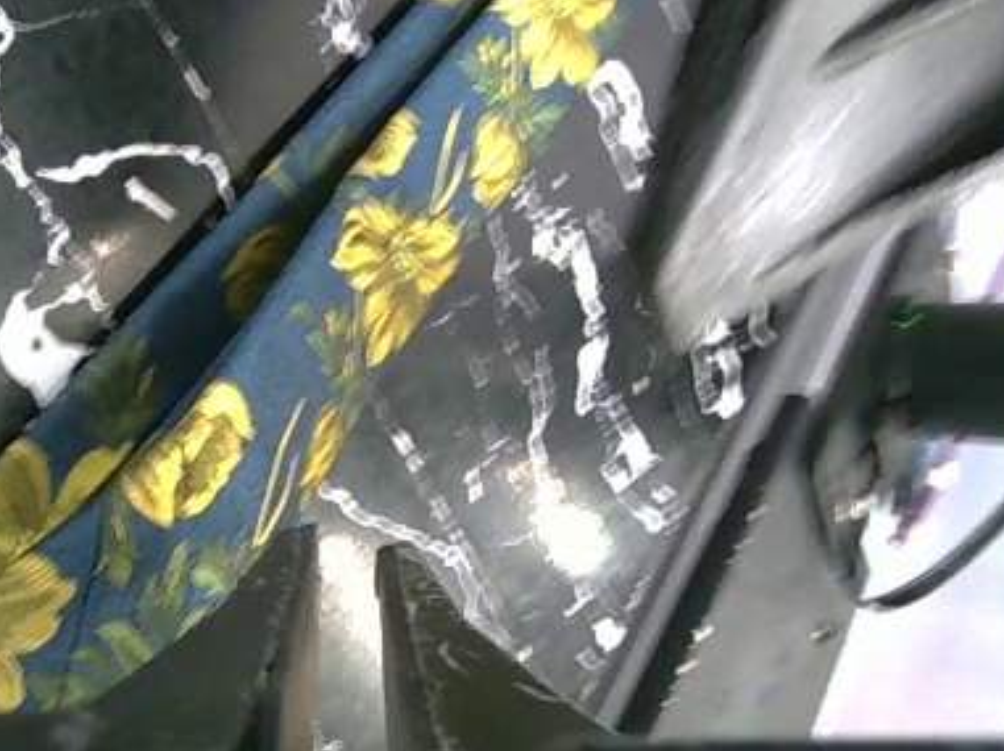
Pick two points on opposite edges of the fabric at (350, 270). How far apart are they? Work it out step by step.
Actual span: about 4.4 cm
Edge pixels: (256, 185), (414, 328)
Apparent span = sqrt((414 - 256)^2 + (328 - 185)^2) = 213 px
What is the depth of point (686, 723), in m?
0.354
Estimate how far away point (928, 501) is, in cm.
53.2
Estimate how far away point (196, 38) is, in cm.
19.1
